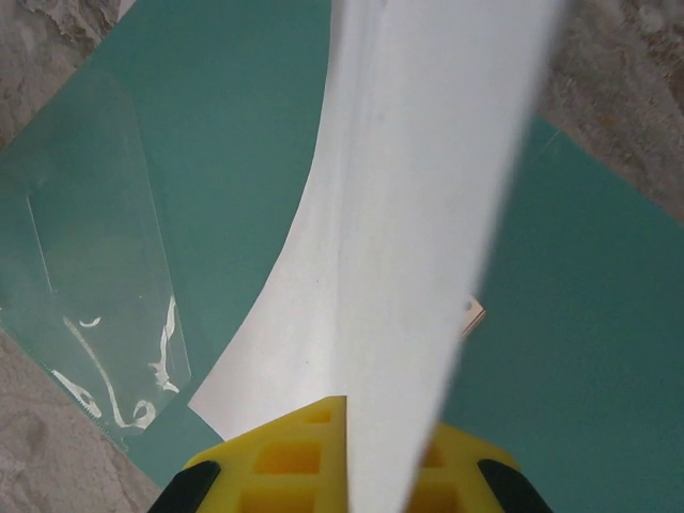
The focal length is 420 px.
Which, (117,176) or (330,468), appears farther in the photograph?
(117,176)

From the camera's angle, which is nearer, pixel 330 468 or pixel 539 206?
pixel 330 468

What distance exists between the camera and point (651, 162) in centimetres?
23.3

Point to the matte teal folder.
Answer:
(577, 322)

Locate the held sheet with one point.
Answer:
(429,160)

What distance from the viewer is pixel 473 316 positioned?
234 mm

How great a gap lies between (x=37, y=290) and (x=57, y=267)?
0.061ft

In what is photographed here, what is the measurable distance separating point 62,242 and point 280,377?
0.160 meters

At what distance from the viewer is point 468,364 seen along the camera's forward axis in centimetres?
23.3

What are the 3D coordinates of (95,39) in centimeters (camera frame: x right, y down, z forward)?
(-16.0, -14.0, 26.6)

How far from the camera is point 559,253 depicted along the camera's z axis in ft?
0.765

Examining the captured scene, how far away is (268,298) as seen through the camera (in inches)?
9.60

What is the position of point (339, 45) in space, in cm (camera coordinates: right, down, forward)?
(-0.2, -12.6, 24.8)

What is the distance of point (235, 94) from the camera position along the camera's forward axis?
0.254 meters

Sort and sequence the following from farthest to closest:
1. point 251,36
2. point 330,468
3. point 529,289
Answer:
point 251,36 → point 529,289 → point 330,468

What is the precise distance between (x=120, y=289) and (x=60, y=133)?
108 millimetres

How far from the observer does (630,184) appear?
23.3 cm

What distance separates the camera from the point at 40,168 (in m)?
0.262

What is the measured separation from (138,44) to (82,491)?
0.277 m
